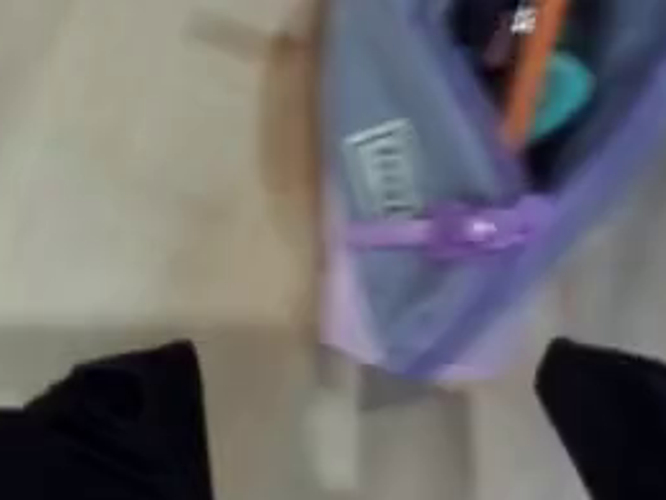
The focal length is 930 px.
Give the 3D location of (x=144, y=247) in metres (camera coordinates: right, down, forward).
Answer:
(-0.073, -0.001, 0.356)

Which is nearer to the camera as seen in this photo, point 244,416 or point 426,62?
point 426,62

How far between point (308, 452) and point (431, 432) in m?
0.048

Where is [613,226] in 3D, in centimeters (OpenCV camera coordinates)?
(10.9, -0.8, 40.0)

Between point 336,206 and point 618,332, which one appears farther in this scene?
point 618,332

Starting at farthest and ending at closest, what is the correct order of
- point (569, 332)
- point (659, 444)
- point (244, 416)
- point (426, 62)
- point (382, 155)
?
point (569, 332) > point (244, 416) > point (382, 155) > point (426, 62) > point (659, 444)

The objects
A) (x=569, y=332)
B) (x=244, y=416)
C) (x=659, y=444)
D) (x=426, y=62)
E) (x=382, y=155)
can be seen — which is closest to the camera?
(x=659, y=444)

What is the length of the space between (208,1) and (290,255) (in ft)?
0.355

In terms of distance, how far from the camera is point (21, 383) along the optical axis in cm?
33.6

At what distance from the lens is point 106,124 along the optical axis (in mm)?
361

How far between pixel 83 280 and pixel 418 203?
0.421 ft

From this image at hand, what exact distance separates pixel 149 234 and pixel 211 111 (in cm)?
5.6

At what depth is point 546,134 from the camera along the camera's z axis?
1.162 feet

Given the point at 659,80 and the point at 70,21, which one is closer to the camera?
the point at 659,80

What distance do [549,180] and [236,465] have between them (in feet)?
0.489

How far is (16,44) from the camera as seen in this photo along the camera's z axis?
35.9cm

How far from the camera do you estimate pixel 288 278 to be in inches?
14.40

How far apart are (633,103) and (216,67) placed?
15.5cm

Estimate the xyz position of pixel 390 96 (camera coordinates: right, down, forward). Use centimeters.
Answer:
(1.8, -5.2, 32.7)

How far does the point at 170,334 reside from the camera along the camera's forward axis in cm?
35.1

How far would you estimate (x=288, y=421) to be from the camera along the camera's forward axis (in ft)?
1.166

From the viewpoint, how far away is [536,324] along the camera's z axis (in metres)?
0.385

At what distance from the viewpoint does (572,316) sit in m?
0.388
